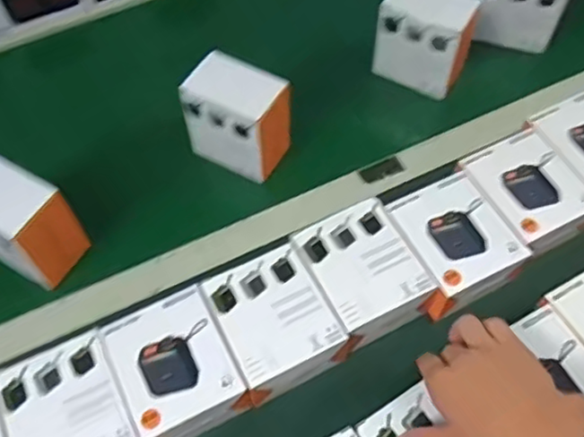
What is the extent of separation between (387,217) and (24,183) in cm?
34.8

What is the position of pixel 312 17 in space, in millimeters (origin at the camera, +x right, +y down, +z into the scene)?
(29, -288, 903)

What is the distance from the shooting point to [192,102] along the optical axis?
665 mm

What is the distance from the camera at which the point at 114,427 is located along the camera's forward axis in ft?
1.741

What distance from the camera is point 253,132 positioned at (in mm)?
664

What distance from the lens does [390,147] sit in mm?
941

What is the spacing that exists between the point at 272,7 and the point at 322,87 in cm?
13.3

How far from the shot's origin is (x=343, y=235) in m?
0.616

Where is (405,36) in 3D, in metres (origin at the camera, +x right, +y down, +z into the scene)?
(0.130, -0.211, 0.731)

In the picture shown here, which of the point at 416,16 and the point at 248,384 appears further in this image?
the point at 416,16

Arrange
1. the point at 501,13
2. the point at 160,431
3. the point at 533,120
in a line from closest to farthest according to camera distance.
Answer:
the point at 160,431, the point at 533,120, the point at 501,13

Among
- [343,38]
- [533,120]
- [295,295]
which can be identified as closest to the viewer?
[295,295]

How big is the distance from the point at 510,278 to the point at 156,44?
2.006 feet

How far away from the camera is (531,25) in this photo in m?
0.781

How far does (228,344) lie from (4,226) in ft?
0.760

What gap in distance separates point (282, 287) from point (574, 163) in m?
0.325

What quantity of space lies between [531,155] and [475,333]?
231 mm

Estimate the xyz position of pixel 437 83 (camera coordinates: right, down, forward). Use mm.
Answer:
(173, -161, 758)

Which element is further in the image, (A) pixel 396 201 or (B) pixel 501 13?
(B) pixel 501 13

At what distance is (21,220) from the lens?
58.3 centimetres

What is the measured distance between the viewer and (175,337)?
567mm

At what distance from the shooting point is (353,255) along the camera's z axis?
1.979 ft
